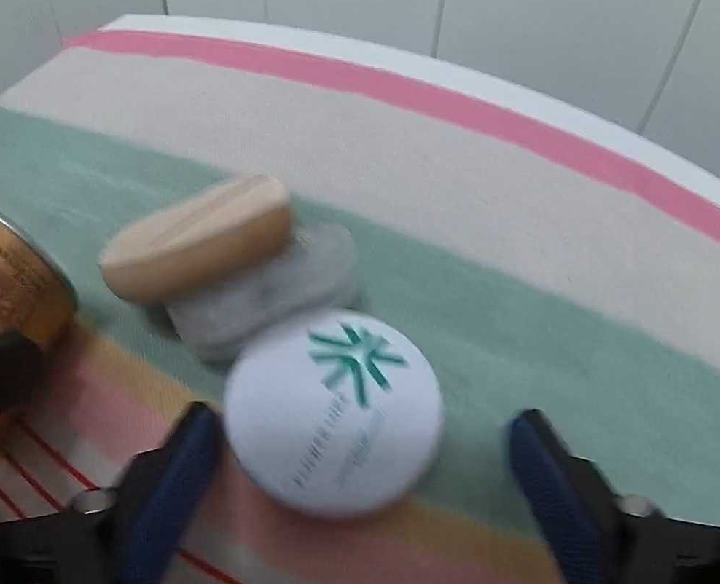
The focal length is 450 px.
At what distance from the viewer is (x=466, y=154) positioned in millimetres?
195

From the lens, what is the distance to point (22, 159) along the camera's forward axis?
18.7 cm

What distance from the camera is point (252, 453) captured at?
0.337ft

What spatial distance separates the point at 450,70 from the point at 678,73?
0.705m

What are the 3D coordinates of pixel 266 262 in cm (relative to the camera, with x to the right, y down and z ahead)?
(-2.5, -0.8, 12.1)

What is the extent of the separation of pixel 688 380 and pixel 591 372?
0.151 feet

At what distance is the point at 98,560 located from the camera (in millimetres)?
54

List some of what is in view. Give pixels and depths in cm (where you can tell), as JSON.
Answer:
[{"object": "clear case", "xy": [279, 293]}, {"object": "white round compact", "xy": [335, 424], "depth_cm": 10.7}]

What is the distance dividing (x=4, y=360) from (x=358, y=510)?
0.320 ft

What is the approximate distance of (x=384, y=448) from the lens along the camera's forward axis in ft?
0.342

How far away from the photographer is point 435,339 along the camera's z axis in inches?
5.55

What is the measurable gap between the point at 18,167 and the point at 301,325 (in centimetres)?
19.4

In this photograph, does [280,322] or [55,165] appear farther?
[55,165]

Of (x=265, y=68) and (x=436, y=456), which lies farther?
(x=265, y=68)

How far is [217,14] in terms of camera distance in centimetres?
106.1

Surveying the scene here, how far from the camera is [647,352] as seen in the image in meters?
0.141

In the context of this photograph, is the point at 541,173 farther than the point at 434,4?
No

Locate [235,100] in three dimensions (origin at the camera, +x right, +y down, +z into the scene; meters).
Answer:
(-0.065, -0.100, 0.213)
